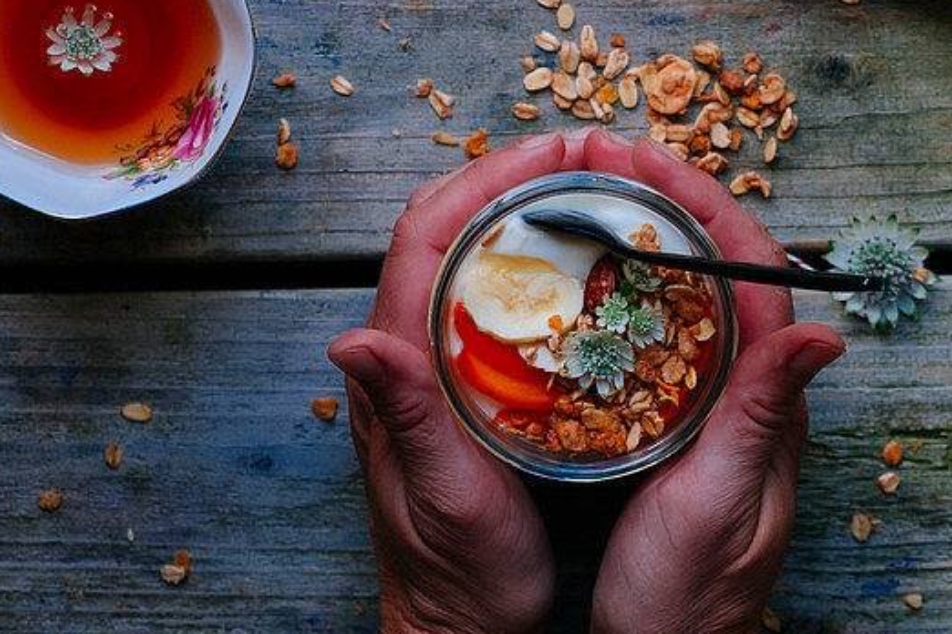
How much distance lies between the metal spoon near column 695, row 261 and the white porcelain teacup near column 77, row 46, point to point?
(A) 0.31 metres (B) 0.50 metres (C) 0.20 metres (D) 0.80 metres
(C)
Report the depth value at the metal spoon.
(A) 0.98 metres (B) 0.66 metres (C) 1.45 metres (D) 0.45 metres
(D)
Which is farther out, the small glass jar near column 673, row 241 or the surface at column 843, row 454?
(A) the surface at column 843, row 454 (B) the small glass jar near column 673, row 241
(A)
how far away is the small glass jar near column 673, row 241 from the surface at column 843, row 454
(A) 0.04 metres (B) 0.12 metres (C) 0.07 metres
(B)
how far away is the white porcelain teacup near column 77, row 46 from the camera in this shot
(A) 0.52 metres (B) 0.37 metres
(A)
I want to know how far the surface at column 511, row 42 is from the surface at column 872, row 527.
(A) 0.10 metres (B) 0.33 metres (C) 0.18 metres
(C)
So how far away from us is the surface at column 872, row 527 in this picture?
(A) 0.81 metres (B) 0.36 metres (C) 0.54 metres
(C)
